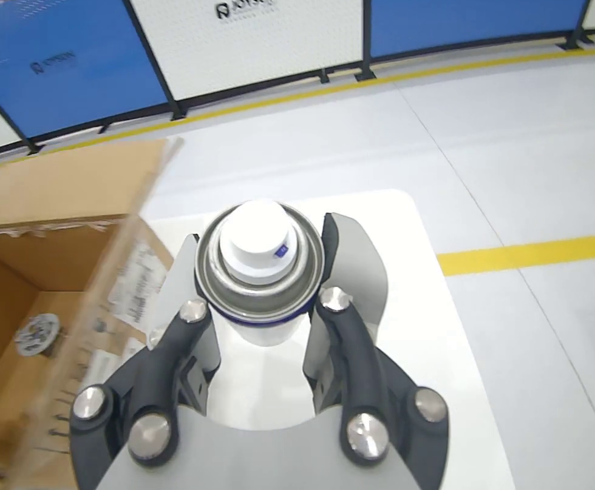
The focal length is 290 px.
Comparing the point at x=423, y=19 with the spray can at pixel x=257, y=249, the object at greater depth is the point at x=423, y=19.
Ranking the point at x=220, y=304 and the point at x=146, y=54 by depth, the farther comes out as the point at x=146, y=54.
Relative to the camera, the point at x=354, y=335 sits at a depth of 79 millimeters.
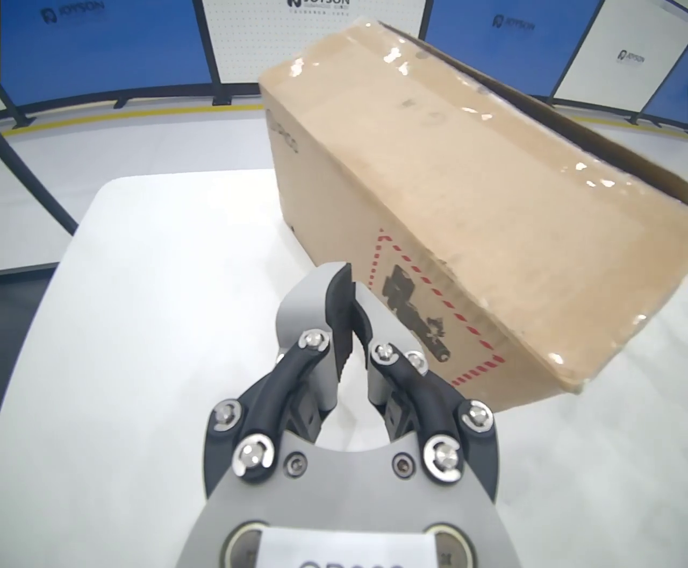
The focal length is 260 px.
Comparing the point at x=562, y=533 with the box at pixel x=462, y=205, the object at greater depth is the point at x=562, y=533.
Ranking the point at x=217, y=244 and the point at x=147, y=529 by depth, the farther comes out as the point at x=217, y=244.
Relative to the camera, the point at x=94, y=527 sits at a depth of 167 millimeters.
